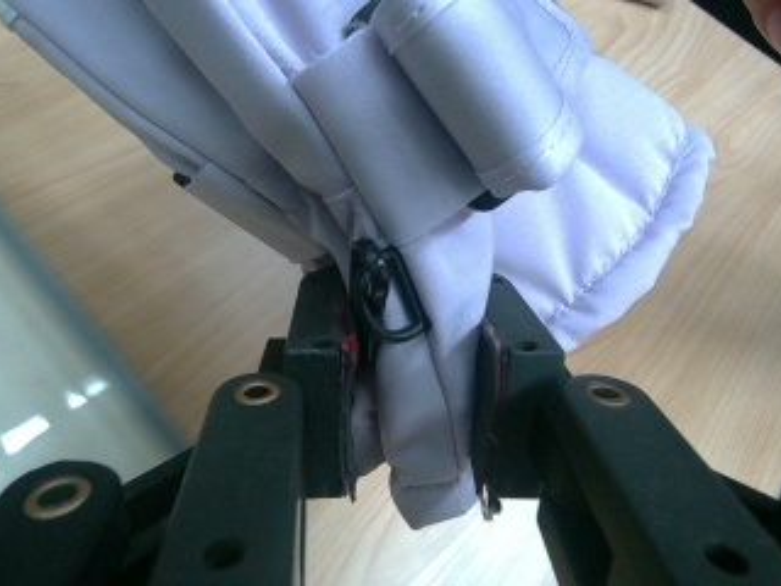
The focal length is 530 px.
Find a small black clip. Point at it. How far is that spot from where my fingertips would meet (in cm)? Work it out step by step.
Where the fingertips would meet: at (399, 323), depth ≈ 11.2 cm
Small black clip: at (379, 267), depth ≈ 8.3 cm
Forward = object depth − fingertip depth = 8.3 − 11.2 = -2.9 cm
Right of the fingertips ≈ -0.6 cm
Down from the fingertips ≈ -1.1 cm
Straight-line distance = √(forward² + right² + down²) = √((-2.9)² + (-0.6)² + (-1.1)²) = 3.2 cm
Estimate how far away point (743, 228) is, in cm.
32.6
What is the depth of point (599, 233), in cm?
11.7
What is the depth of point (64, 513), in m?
0.054
